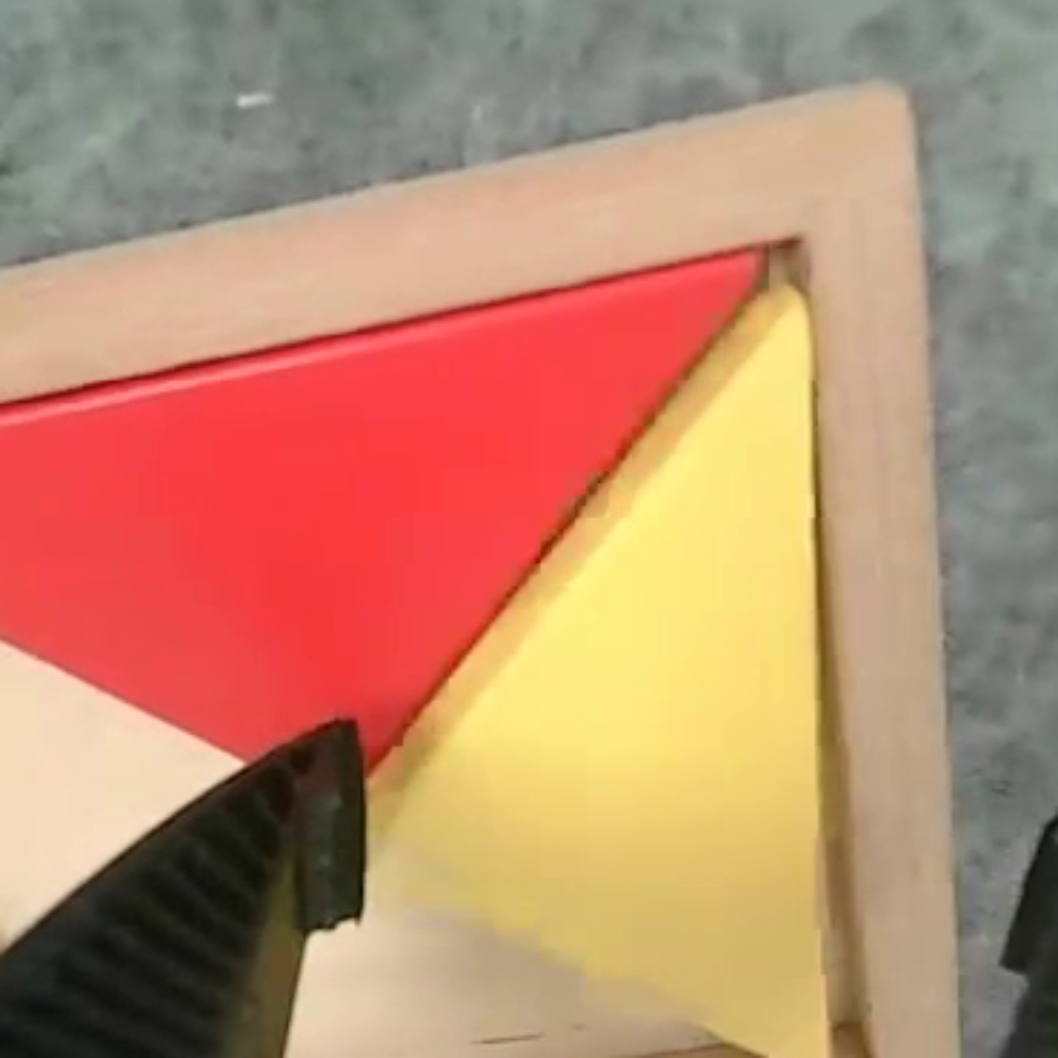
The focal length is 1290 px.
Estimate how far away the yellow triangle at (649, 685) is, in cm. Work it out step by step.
Actual size ≈ 4.0 cm
Edges: (444, 691), (816, 681)
Apparent size = √((816 − 444)² + (691 − 681)²) = 372 px
Distance from the camera = focal length × actual size / apparent size = 1290 × 4.0 / 372 = 13.9 cm
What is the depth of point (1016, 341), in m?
0.130
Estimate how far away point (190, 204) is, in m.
0.124
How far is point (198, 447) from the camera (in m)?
0.127
